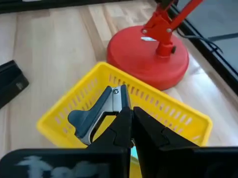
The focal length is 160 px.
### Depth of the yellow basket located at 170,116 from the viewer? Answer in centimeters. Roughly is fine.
20 centimeters.

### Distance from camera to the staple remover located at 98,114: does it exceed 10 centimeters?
Yes.

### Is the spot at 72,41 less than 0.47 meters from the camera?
Yes.

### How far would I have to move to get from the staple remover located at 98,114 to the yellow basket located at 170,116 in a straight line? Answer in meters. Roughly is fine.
0.11 meters.

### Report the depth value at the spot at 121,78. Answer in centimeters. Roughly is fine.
21 centimeters.

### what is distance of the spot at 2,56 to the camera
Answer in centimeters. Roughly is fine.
29 centimeters.

